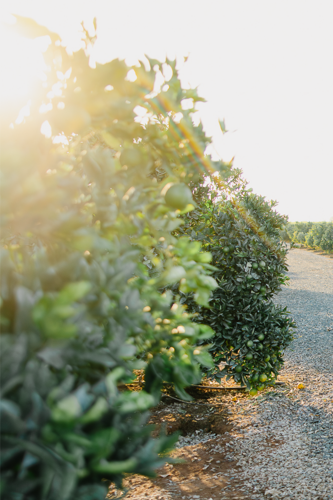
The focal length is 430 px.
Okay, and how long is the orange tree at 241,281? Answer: About 205.0 centimetres.
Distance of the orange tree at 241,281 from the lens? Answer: About 387.3 centimetres.
